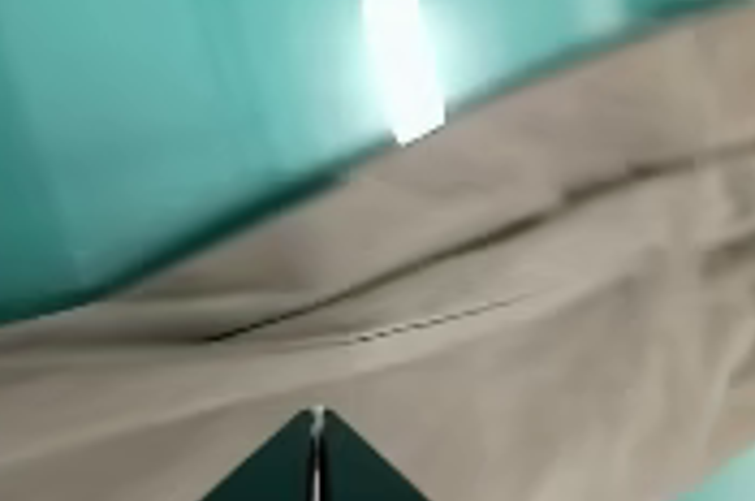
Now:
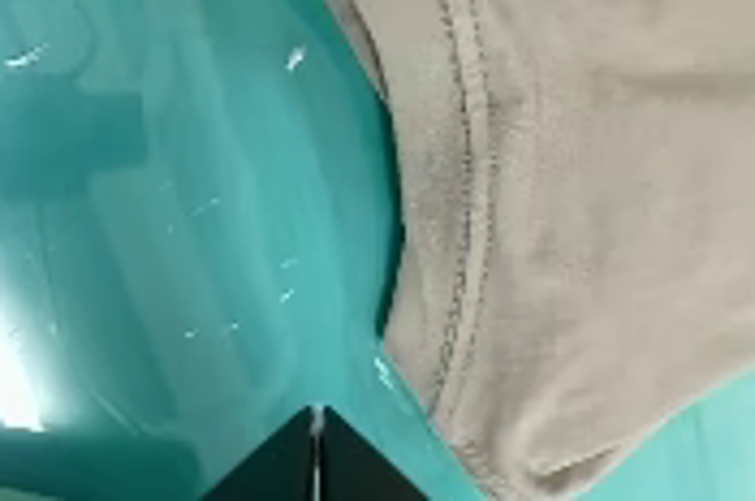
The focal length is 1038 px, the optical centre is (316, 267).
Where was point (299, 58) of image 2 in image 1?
out of view
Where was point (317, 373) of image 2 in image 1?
out of view
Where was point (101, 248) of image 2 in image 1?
out of view
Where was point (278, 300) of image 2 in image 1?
out of view
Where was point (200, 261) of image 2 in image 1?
out of view
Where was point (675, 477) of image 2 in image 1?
out of view
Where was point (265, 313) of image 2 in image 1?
out of view
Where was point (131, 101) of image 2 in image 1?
out of view
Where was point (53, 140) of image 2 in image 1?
out of view
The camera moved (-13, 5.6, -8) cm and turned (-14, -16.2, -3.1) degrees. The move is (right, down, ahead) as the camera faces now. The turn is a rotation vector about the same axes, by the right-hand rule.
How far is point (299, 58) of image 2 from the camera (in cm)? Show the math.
Same point in image 1: out of view, so can't triangulate
Depth by eye ≈ 31.2 cm
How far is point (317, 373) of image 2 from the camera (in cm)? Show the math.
Same point in image 1: out of view, so can't triangulate
Depth by eye ≈ 34.5 cm
